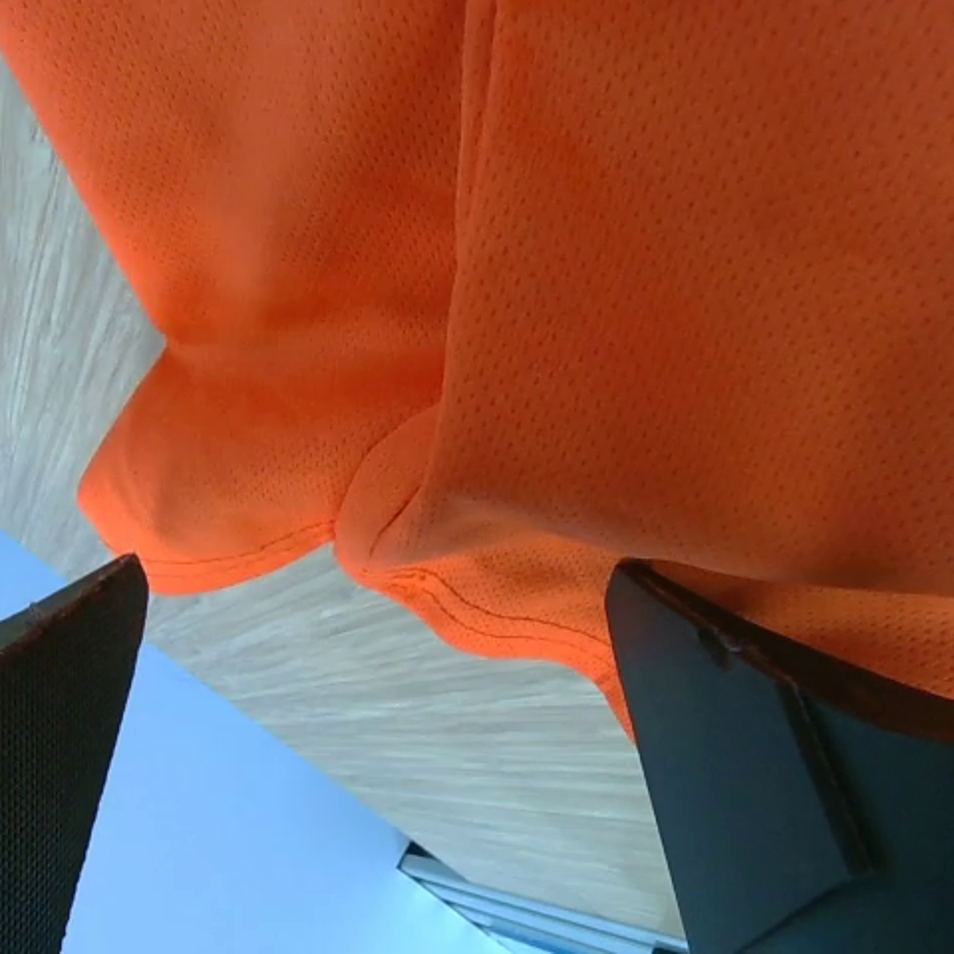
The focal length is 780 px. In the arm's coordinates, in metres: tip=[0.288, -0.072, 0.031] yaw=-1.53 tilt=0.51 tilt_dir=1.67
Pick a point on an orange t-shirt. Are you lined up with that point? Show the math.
Orange t-shirt: at (531, 293)
Where the gripper would land: (439, 494)
Error right in the image ≈ 0.017 m
Error up in the image ≈ 0.069 m
Image right, in the arm's axes = (cos(yaw), sin(yaw)) = (cos(-1.53), sin(-1.53)) = (0.041, -0.999)
Image up, in the arm's axes = (-sin(yaw), cos(yaw)) = (0.999, 0.041)
Move = error right · image right + error up · image up = 0.017 · (0.041, -0.999) + 0.069 · (0.999, 0.041) = (0.070, -0.014) m
Goal = tip + move = (0.288, -0.072) + (0.070, -0.014) = (0.358, -0.086) m
Length of the move = √(0.070² + (-0.014)²) = 0.071 m
Lined up (within 0.02 m)? 0.071 ≥ 0.02, so no
